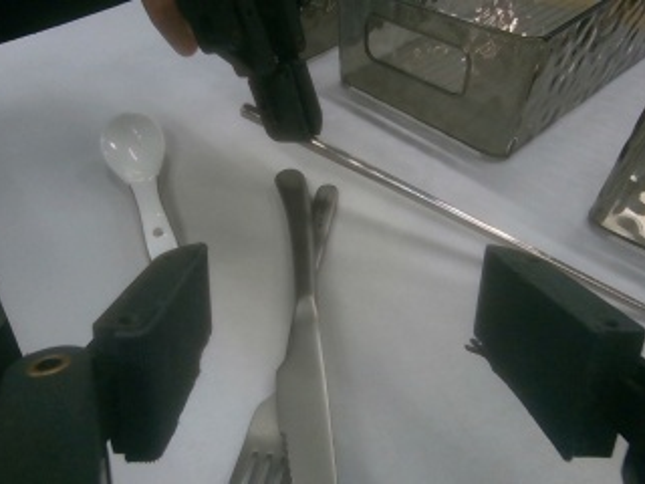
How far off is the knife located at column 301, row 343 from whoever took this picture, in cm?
19 cm.
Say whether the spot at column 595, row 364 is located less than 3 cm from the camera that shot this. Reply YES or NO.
NO.
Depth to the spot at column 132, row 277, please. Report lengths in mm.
232 mm.
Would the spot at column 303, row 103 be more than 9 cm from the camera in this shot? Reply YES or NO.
YES.
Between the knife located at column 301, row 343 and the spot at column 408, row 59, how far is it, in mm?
198 mm.
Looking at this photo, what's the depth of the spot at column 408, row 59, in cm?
28 cm.
